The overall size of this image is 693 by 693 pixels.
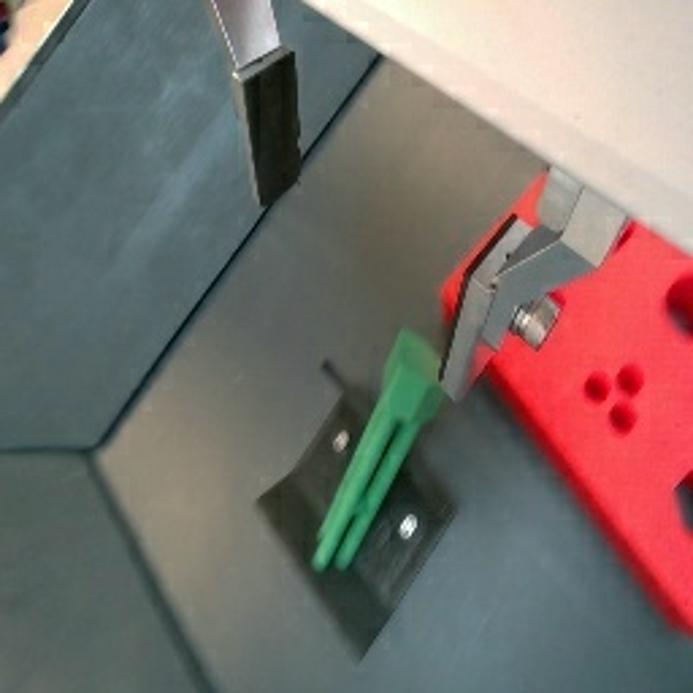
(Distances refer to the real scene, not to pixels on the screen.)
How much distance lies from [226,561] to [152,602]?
0.239ft

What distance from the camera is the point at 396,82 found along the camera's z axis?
43.7cm

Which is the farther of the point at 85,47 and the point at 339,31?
the point at 339,31

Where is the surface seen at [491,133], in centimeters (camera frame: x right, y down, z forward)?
(14.4, -15.0, 39.6)

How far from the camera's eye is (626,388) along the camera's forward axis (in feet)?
0.921

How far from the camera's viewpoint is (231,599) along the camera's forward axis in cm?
36.7

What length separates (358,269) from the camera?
0.403m

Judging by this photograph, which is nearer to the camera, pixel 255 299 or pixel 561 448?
pixel 561 448

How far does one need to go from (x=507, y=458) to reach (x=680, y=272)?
15.1cm

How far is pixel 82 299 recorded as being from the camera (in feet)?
1.336

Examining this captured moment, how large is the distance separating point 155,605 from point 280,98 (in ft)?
1.219

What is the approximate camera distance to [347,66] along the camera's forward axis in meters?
0.438

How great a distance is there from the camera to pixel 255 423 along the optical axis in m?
0.397

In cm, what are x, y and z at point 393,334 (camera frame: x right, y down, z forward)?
(4.9, -0.8, 38.0)

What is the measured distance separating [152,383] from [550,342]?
37.2 cm

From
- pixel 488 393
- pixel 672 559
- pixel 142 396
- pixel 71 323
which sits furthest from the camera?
pixel 142 396

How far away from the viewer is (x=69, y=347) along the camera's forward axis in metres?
0.411

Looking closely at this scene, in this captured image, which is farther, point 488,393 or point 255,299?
point 255,299

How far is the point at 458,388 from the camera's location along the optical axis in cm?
12.5

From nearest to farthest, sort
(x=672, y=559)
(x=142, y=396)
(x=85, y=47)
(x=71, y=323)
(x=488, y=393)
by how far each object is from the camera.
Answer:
(x=672, y=559) → (x=488, y=393) → (x=85, y=47) → (x=71, y=323) → (x=142, y=396)

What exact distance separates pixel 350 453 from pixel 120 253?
266 millimetres

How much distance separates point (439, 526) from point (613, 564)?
121 millimetres

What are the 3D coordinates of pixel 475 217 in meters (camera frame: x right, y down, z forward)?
(0.124, -0.088, 0.383)
